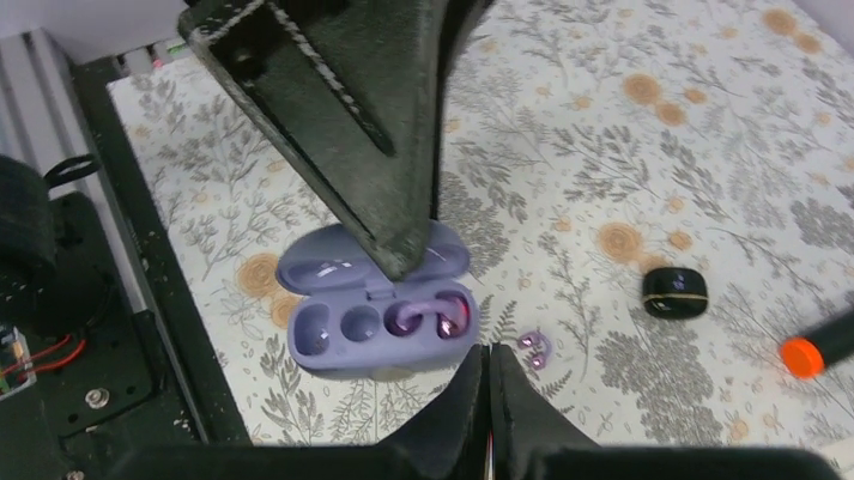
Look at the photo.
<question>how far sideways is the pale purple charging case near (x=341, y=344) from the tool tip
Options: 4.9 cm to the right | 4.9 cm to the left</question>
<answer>4.9 cm to the left</answer>
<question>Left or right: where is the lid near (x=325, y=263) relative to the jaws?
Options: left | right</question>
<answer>left</answer>
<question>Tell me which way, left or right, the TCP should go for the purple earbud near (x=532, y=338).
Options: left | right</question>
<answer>right</answer>
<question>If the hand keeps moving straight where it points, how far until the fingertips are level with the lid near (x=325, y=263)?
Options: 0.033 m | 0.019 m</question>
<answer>0.033 m</answer>
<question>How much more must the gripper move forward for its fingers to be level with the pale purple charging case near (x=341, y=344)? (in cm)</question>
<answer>1.4 cm</answer>
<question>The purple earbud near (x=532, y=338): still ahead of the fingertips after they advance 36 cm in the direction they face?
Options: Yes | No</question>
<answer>No</answer>
